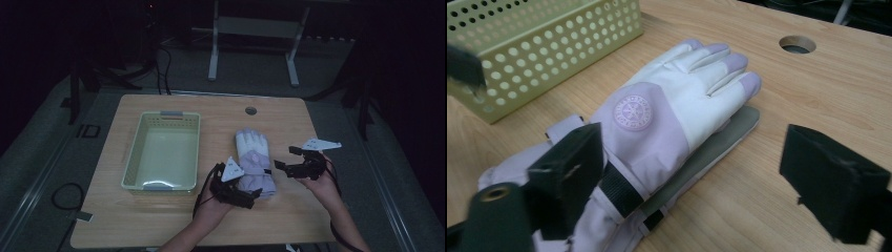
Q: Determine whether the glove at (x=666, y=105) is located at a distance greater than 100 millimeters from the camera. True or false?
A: True
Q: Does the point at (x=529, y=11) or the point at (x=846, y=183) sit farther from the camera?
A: The point at (x=529, y=11) is further away.
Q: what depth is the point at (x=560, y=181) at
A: Around 63 millimeters.
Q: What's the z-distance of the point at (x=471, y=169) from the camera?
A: The depth is 243 millimeters.
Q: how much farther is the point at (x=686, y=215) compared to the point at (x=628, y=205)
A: Depth difference is 48 millimeters.
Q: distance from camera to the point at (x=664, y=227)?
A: About 189 millimeters.
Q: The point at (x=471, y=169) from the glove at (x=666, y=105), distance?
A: That's roughly 228 millimeters.
